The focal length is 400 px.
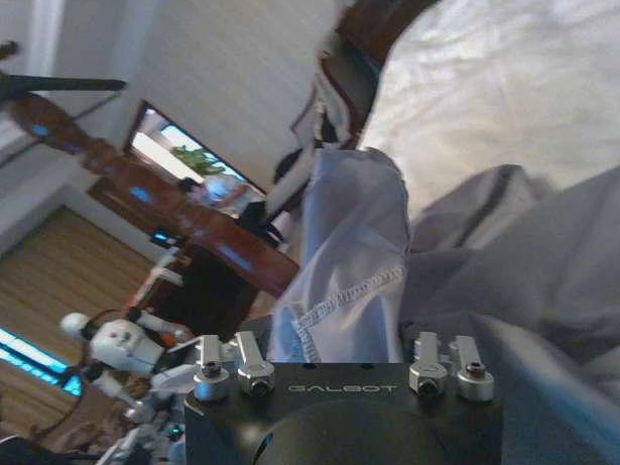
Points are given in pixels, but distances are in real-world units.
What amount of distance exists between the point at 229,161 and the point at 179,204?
394.5 cm

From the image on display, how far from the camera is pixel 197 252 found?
11.346ft

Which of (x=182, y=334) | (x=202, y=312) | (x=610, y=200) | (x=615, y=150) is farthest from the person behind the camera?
(x=202, y=312)

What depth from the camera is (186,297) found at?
3.372 metres

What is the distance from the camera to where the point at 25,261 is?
14.748ft

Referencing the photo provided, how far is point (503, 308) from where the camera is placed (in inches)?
8.50

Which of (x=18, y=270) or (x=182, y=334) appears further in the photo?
(x=18, y=270)

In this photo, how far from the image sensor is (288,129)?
13.598ft

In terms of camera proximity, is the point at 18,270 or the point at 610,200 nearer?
the point at 610,200

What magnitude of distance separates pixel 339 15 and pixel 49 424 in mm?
4663

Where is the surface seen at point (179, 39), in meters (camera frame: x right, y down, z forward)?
(-1.255, -1.860, 3.807)

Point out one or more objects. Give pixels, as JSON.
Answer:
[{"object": "clothes", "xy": [348, 280]}]

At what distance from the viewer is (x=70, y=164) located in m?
4.589

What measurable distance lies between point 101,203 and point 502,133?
16.082 ft

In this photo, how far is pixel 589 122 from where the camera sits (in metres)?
0.359

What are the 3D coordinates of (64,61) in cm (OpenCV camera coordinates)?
(-207.0, -144.5, 330.9)

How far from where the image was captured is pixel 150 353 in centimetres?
242.7

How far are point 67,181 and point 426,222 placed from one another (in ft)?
16.597
